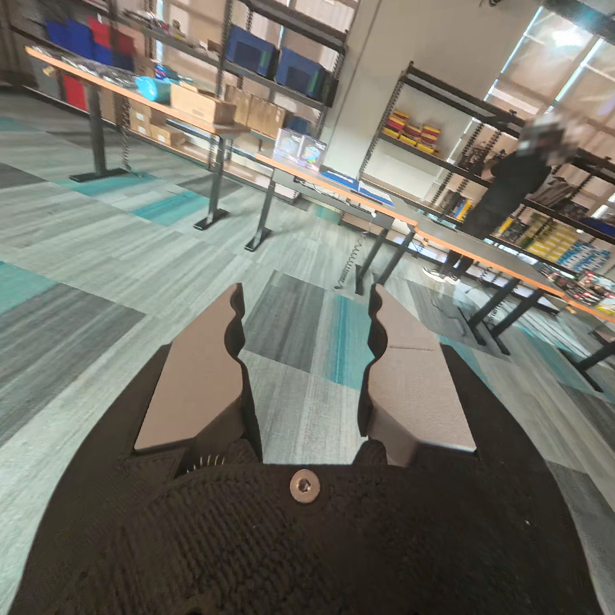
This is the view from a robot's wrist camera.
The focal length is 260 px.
- I'd like the distance from the camera to the spot at pixel column 28, row 377.
A. 4.6 feet
B. 1.4 feet
C. 2.1 feet
D. 3.1 feet
- D
- How far from the camera would you say the spot at pixel column 602, row 209 is?
A. 12.1 feet
B. 8.6 feet
C. 6.1 feet
- A
- Report the depth value at the spot at pixel column 410, row 215.
A. 11.2 feet
B. 2.2 feet
C. 3.7 feet
D. 6.5 feet
- D
- Compute the depth of the spot at pixel column 397, row 106 in camera coordinates.
A. 11.0 feet
B. 7.6 feet
C. 23.6 feet
D. 16.1 feet
- A
- How much more depth does the spot at pixel column 80, row 52 have than the spot at pixel column 224, row 517?
A. 2.9 feet
B. 5.3 feet
C. 1.5 feet
D. 9.9 feet
- D
- In this image, is the spot at pixel column 353, row 4 over 4 feet away from the camera?
A. No
B. Yes
- B
